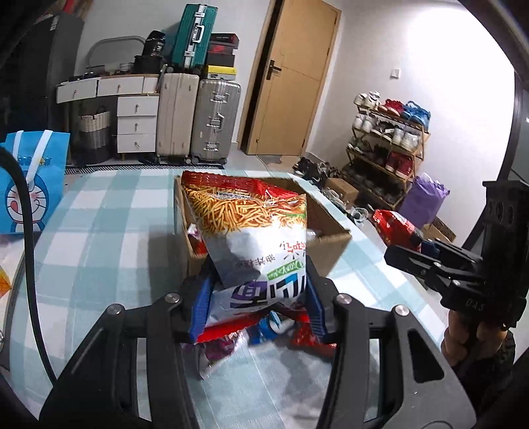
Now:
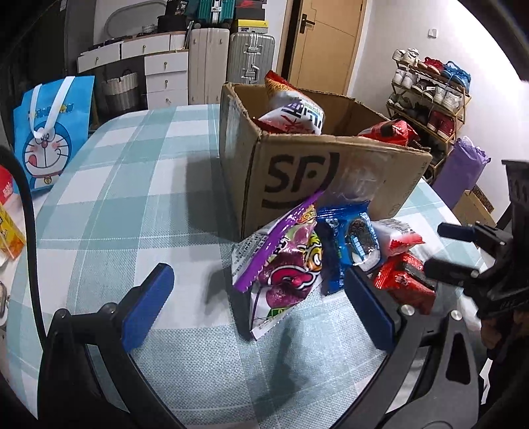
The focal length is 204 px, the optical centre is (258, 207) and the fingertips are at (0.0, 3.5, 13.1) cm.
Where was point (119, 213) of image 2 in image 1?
[97, 281]
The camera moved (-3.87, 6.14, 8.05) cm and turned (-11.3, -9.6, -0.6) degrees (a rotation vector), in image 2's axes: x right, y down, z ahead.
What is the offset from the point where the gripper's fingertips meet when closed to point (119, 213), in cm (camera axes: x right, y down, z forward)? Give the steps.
Match in image 1: (97, 281)
Lens distortion: too large to triangulate
Depth ≈ 23.4 cm
Right of the camera ≈ -19.2 cm
Down from the camera ≈ 0.9 cm
From the fingertips = (right, down, depth) - fingertips = (-19.2, 0.9, 23.4) - (0.0, 3.5, 13.1) = (-19.2, -2.6, 10.3) cm
If I closed now, would that point be between the fingertips? no
